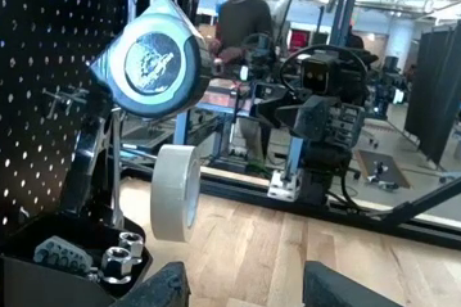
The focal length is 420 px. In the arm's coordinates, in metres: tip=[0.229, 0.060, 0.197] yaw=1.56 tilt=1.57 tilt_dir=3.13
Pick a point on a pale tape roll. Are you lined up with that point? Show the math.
Pale tape roll: at (175, 181)
Spot straight below the gripper: below the picture
Offset right in the picture ≈ -0.042 m
Offset up in the picture ≈ 0.331 m
Picture right, in the arm's axes = (cos(yaw), sin(yaw)) = (cos(1.56), sin(1.56)) = (0.011, 1.000)
Picture up, in the arm's axes = (-sin(yaw), cos(yaw)) = (-1.000, 0.011)
Move = offset right × picture right + offset up × picture up = -0.042 × (0.011, 1.000) + 0.331 × (-1.000, 0.011) = (-0.331, -0.038) m
Goal = tip + move = (0.229, 0.060) + (-0.331, -0.038) = (-0.102, 0.022) m
Length of the move = √((-0.331)² + (-0.038)²) = 0.333 m
Lined up (within 0.02 m)? 0.333 ≥ 0.02, so no
